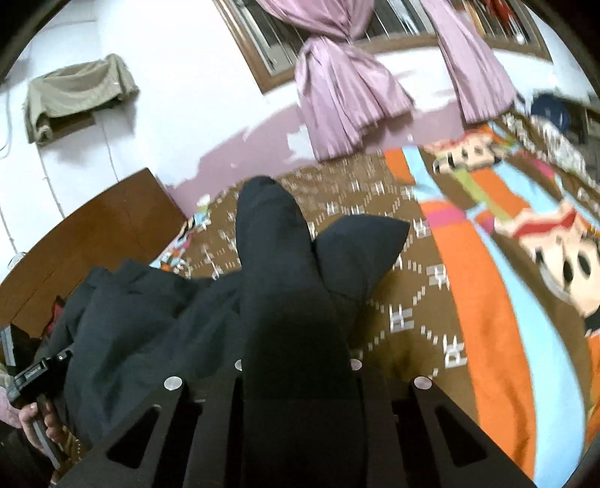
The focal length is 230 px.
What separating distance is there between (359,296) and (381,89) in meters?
0.948

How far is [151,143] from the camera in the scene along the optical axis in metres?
1.116

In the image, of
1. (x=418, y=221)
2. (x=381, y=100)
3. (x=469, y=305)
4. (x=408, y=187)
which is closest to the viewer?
(x=469, y=305)

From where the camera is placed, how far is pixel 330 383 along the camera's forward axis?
0.069 m

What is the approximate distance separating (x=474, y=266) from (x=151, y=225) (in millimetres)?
1409

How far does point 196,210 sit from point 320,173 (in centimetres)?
91.5

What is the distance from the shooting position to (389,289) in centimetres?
25.9

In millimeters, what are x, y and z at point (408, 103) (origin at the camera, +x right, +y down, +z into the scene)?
(464, -657, 698)

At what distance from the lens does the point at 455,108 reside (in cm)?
67.3

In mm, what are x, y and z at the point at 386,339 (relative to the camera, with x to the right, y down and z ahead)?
(91, 77, 209)

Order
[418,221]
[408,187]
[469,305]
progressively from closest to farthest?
[469,305] → [418,221] → [408,187]

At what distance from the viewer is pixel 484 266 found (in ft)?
0.689

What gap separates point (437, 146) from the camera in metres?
0.687

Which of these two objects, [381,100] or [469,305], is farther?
[381,100]

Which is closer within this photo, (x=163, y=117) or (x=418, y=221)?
(x=418, y=221)

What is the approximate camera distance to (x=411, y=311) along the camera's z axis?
0.220m

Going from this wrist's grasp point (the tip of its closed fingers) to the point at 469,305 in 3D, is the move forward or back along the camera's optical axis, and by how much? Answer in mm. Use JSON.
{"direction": "forward", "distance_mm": 61}

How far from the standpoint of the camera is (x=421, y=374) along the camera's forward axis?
0.163 metres

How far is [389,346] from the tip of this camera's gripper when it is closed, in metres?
0.124

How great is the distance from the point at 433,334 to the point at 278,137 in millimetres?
1078

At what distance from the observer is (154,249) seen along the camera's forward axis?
112.2 centimetres

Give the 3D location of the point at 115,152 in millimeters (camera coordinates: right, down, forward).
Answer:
(-1102, -672, 963)

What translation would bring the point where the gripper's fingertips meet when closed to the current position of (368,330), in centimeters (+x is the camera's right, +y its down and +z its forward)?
(7.6, 3.6, 9.9)

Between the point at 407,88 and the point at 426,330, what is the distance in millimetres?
1023

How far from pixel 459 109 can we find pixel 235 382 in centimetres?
121.5

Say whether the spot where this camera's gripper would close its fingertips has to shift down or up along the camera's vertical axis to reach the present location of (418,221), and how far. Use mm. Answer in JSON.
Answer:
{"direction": "up", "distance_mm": 99}
